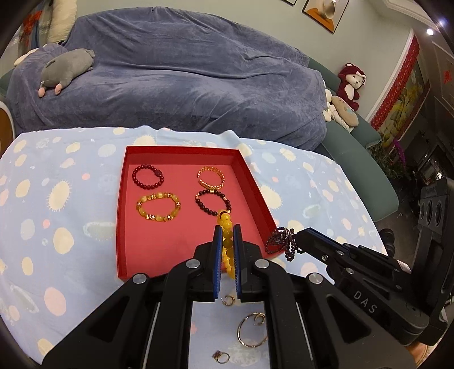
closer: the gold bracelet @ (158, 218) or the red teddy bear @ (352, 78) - The gold bracelet.
